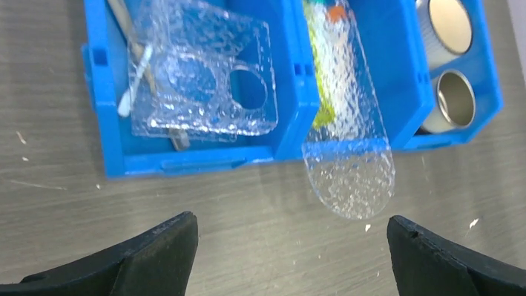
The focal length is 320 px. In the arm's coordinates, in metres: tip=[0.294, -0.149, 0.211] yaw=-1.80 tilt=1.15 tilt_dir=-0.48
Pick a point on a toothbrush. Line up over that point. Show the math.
Toothbrush: pixel (134, 81)
Spot straight below the gripper: (197, 234)
Offset right in the picture: about -0.070 m
Offset up in the picture: about 0.127 m
Picture right, in the arm's axes = (cos(yaw), sin(yaw)) = (cos(-1.80), sin(-1.80)) = (-0.227, -0.974)
Picture up, in the arm's axes = (-sin(yaw), cos(yaw)) = (0.974, -0.227)
Move = offset right * picture right + offset up * picture up = -0.070 * (-0.227, -0.974) + 0.127 * (0.974, -0.227) = (0.140, 0.039) m
New position = tip + move = (0.294, -0.149) + (0.140, 0.039) = (0.434, -0.110) m
Distance to move = sqrt(0.140^2 + 0.039^2) = 0.145 m
Lined up before the move (within 0.02 m)? 0.145 >= 0.02, so no
